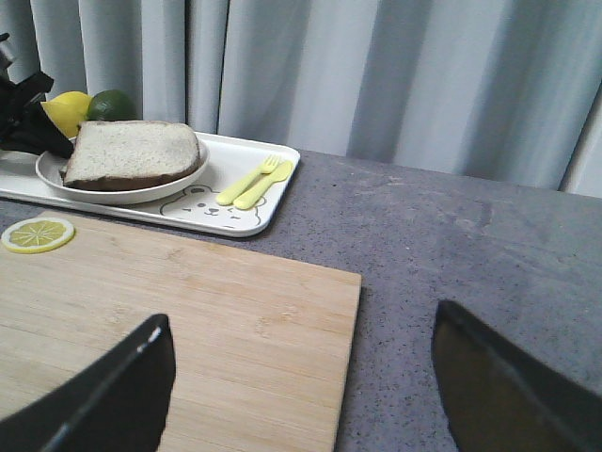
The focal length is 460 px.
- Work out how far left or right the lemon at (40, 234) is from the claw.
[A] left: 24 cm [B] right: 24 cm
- A
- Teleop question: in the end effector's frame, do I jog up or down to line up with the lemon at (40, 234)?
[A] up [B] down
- B
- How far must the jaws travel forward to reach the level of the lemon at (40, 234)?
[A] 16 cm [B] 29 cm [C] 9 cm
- B
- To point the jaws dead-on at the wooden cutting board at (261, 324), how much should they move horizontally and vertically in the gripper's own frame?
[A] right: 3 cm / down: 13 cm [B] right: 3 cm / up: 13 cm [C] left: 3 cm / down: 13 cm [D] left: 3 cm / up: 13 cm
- C
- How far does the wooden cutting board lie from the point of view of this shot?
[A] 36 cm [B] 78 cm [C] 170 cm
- A
